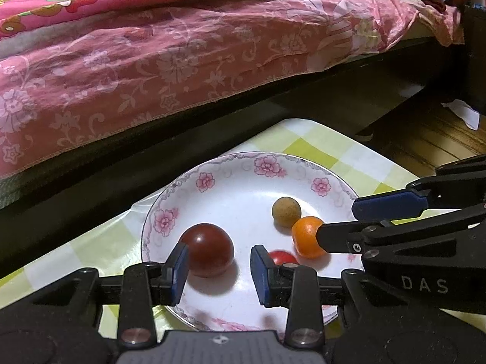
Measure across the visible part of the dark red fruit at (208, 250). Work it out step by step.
Real size ≈ 4.1 cm
Endpoints: (199, 223), (218, 276)
Size in pixels = √((218 - 199)² + (276 - 223)²) = 56 px
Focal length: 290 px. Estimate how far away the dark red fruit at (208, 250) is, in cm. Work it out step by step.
Depth = focal length × real size / size in pixels = 290 × 4.1 / 56 = 21.2 cm
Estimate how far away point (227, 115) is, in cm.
31.1
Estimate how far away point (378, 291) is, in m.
0.082
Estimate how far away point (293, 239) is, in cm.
21.6
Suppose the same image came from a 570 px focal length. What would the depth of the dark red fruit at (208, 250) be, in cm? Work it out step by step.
Depth = focal length × real size / size in pixels = 570 × 4.1 / 56 = 41.7 cm
